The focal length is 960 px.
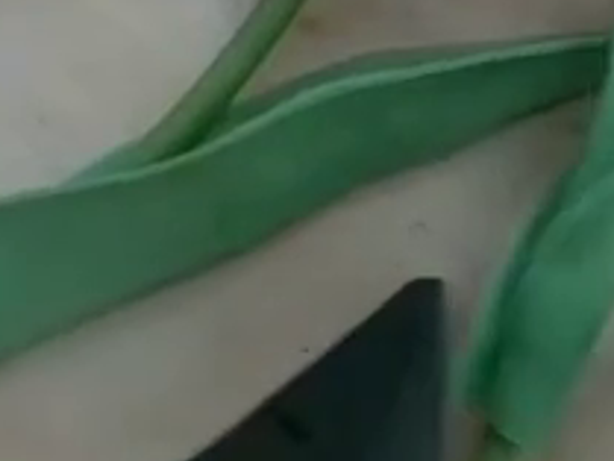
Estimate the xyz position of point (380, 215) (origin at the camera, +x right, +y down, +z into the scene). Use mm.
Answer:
(9, -2, 110)

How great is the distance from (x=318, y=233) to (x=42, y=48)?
3.8 cm

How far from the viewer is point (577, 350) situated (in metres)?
0.098

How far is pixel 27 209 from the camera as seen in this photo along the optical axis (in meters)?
0.105

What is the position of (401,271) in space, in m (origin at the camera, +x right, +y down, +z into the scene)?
(0.011, 0.005, 0.111)

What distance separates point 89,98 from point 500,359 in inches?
2.15

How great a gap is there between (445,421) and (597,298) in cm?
2.2

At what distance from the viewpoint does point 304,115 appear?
0.339 feet

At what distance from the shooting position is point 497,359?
101 millimetres

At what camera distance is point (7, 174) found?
0.372ft

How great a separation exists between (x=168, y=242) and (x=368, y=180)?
0.022 metres

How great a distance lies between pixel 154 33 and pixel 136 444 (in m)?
0.046

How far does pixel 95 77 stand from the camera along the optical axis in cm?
11.4

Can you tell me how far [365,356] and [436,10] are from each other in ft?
0.153

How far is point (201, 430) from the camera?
11.0cm

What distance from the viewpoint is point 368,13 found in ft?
0.373

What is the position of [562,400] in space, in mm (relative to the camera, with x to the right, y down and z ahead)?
(27, 18, 98)

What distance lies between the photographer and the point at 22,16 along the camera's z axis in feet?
0.376
